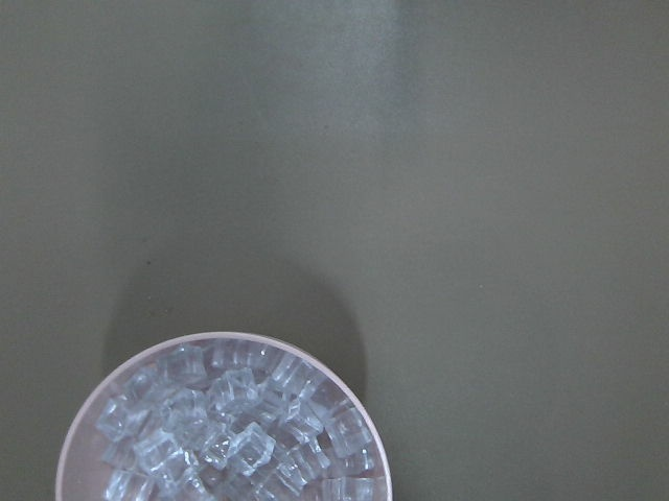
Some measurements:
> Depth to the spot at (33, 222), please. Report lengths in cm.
37.4 cm.
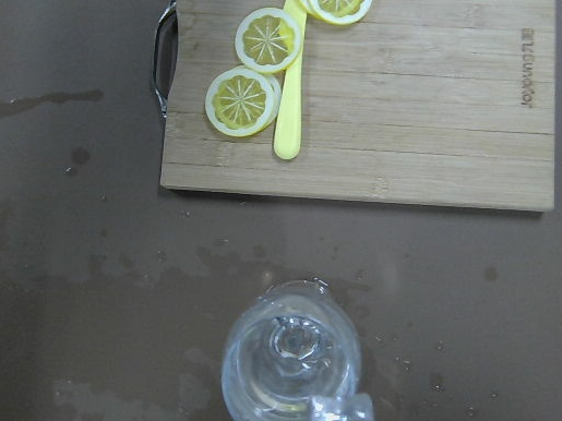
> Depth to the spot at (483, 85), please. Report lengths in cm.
42.0 cm.
